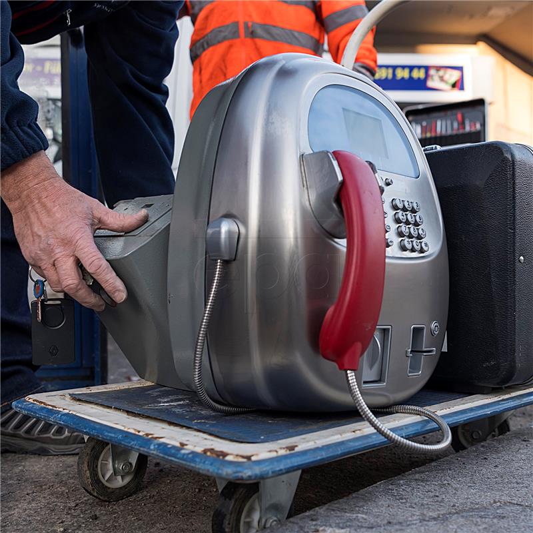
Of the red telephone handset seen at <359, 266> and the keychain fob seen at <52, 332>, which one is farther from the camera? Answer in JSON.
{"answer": "keychain fob"}
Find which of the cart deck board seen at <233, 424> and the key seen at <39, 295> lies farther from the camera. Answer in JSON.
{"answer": "key"}
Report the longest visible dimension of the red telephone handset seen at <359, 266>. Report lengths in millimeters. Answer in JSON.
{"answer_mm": 203}
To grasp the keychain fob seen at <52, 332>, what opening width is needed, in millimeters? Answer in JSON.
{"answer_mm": 53}
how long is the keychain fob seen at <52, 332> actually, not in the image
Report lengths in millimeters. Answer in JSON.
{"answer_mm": 82}
